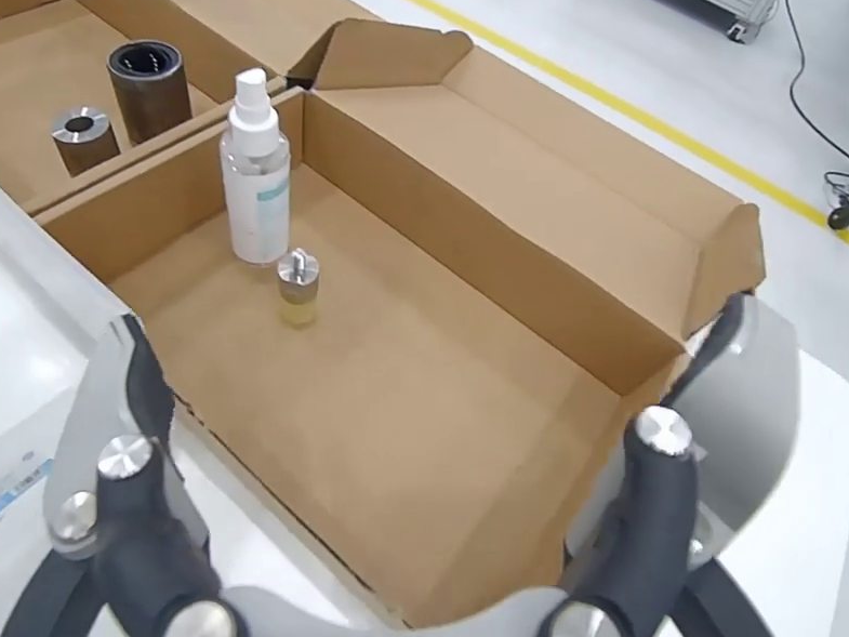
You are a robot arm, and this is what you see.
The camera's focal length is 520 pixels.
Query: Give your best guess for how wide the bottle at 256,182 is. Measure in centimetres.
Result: Around 3.9 centimetres across.
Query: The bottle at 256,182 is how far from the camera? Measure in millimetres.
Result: Maybe 306 millimetres.
